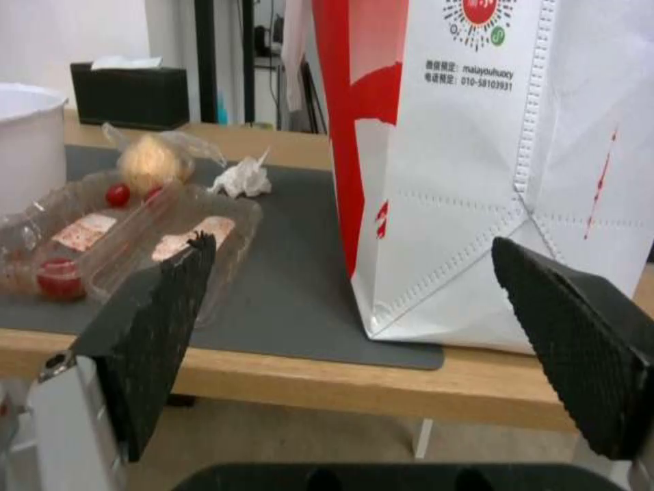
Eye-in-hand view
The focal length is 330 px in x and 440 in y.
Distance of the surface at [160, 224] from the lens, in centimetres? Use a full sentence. From the viewpoint of this photo, the surface at [160, 224] is 38.6 cm away.
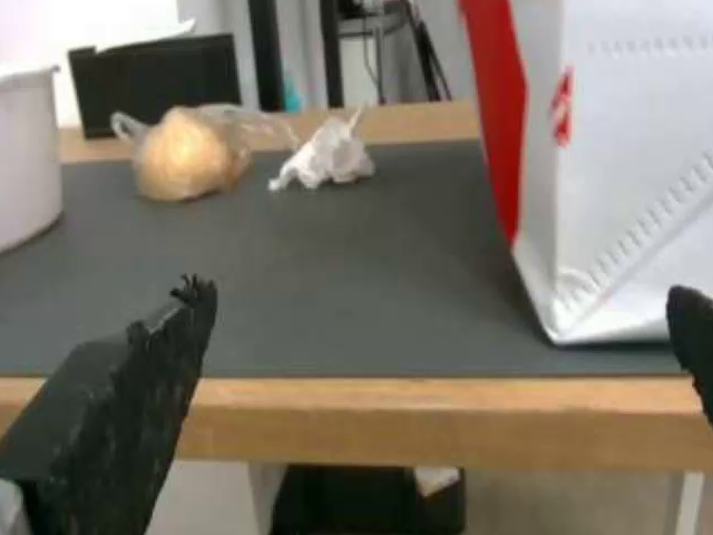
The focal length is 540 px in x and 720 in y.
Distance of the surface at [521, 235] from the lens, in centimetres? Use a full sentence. From the viewpoint of this photo, the surface at [521, 235] is 25.6 cm away.
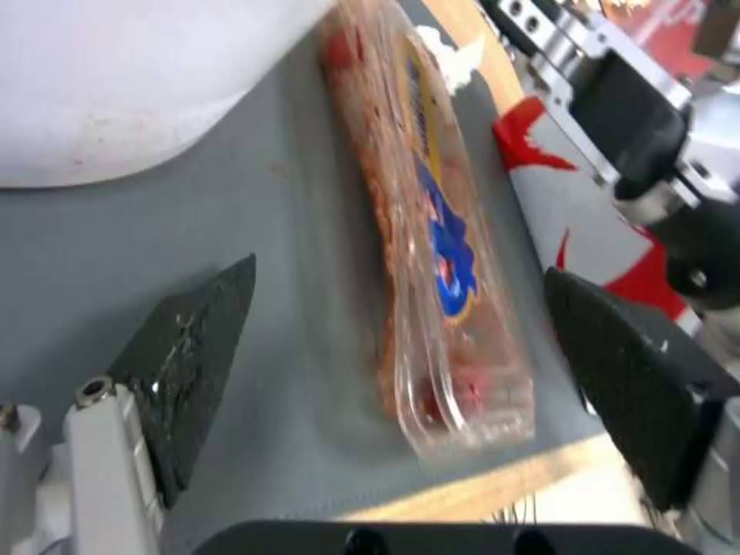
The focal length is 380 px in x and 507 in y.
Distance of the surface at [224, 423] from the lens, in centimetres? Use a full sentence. From the viewpoint of this photo, the surface at [224, 423] is 11.3 cm away.
